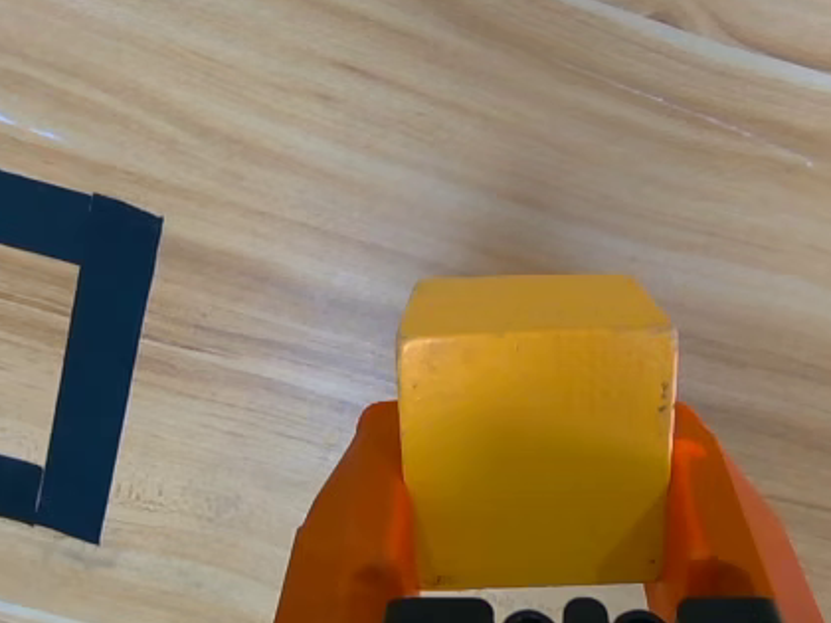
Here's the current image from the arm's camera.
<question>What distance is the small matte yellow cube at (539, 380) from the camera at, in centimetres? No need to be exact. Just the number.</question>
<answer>11</answer>
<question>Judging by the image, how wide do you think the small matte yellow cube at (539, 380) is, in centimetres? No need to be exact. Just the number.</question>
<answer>4</answer>
